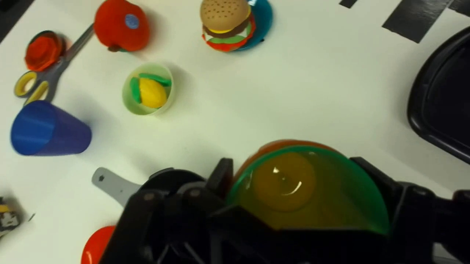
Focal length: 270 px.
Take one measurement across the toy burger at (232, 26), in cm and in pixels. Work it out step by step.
Physical size ≈ 7.3 cm
Edge pixels: (203, 26), (255, 26)
Size in pixels = 255 − 203 = 52 px
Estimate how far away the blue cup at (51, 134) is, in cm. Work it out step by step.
Physical size ≈ 7.4 cm
Edge pixels: (51, 103), (51, 155)
Size in pixels = 155 − 103 = 52 px
Distance from the camera = focal length × physical size ÷ size in pixels = 270 × 7.4 ÷ 52 = 38.4 cm
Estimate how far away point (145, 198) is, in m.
0.109
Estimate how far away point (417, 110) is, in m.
0.292
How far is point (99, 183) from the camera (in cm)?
33.0
